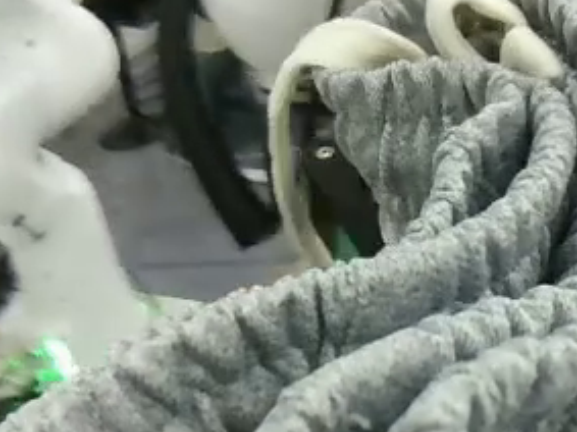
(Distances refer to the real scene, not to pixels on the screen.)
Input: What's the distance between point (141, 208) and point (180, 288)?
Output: About 58.5cm, straight-line.
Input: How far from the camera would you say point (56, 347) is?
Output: The depth is 76.0cm.
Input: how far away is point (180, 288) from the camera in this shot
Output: Depth: 232.5cm.
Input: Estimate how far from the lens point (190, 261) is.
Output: That's 244.3cm.
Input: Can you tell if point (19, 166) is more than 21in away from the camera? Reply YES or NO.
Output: YES
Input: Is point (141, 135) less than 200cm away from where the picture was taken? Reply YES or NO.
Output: NO
